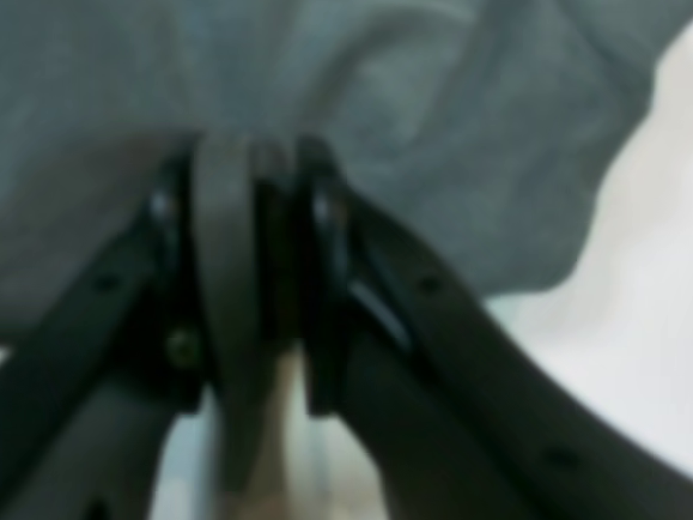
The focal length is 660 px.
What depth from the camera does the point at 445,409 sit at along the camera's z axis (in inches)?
2.65

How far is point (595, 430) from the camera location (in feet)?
0.209

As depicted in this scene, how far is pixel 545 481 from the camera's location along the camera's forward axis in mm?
57

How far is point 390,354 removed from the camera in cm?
7.9

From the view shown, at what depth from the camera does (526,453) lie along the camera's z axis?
0.060m

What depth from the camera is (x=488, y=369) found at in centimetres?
7.0

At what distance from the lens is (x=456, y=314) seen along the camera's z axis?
0.077 metres
